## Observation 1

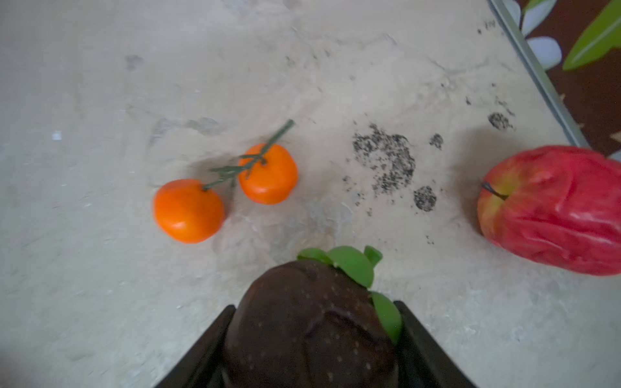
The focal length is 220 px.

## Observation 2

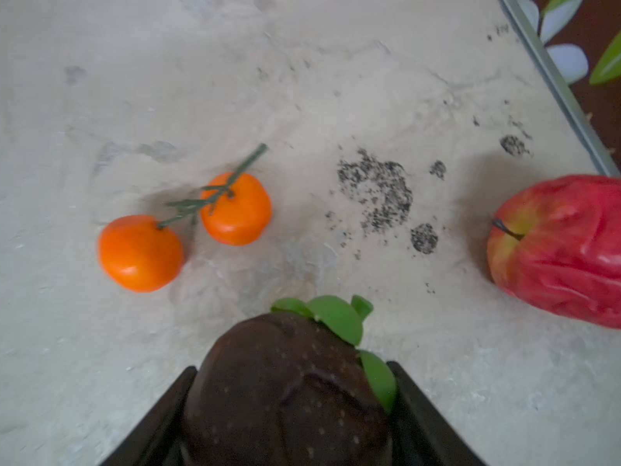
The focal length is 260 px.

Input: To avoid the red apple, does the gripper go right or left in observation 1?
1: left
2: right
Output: 1
